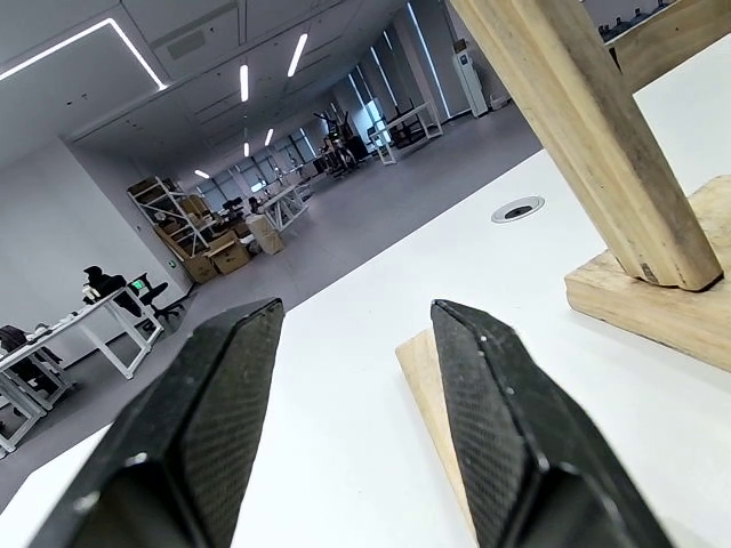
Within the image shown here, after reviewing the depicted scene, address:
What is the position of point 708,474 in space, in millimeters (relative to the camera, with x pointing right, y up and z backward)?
(135, -72, -134)

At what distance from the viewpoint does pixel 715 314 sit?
15.4 centimetres

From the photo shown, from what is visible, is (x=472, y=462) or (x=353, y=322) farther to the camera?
(x=353, y=322)

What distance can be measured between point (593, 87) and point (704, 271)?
10.2 centimetres

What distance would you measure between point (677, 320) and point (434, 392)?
0.127 m

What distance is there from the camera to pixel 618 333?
20.7 cm

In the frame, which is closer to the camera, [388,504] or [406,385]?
[388,504]

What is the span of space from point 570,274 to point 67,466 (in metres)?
0.564

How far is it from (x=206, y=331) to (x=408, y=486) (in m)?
0.162

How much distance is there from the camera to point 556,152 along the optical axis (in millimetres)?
171

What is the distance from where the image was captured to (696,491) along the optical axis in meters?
0.131

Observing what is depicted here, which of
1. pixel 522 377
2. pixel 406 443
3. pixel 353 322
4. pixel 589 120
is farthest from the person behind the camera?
pixel 353 322

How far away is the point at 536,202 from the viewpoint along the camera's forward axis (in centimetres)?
41.5

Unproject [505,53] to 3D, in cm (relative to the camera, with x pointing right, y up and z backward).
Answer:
(6.1, 10.3, -15.0)

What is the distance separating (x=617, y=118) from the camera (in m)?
0.142

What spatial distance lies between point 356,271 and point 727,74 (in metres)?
0.588

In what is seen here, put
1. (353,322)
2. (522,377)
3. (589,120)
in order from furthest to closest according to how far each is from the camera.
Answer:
(353,322), (589,120), (522,377)

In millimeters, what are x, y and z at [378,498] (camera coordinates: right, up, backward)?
(7, -114, -191)

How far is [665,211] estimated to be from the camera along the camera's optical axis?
0.505 ft

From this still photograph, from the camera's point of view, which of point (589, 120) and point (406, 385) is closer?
point (589, 120)

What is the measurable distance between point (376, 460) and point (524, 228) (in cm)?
28.9

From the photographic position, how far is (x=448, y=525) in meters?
0.163

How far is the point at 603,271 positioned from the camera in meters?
0.216
